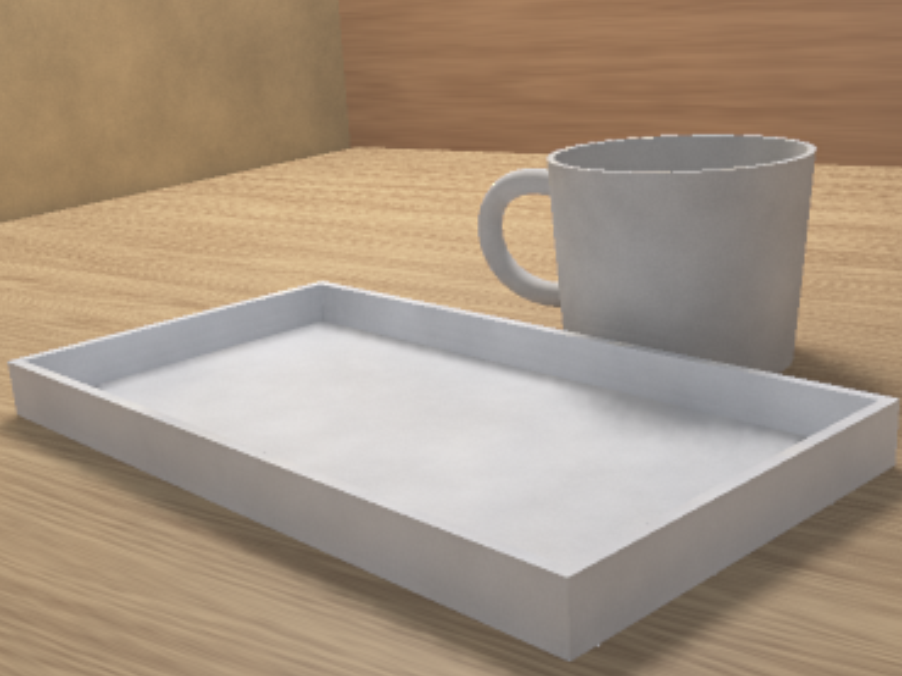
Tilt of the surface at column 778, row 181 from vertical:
3°
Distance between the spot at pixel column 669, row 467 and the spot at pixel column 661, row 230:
0.093 m
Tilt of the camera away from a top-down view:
74°
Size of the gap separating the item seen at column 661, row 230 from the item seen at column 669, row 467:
0.009 m
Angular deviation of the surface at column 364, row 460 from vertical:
90°
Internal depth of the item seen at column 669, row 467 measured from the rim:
0.016 m
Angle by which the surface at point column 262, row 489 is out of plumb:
0°
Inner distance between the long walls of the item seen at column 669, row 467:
0.133 m
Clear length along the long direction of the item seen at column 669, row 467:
0.251 m
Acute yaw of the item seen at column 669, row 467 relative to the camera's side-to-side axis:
46°
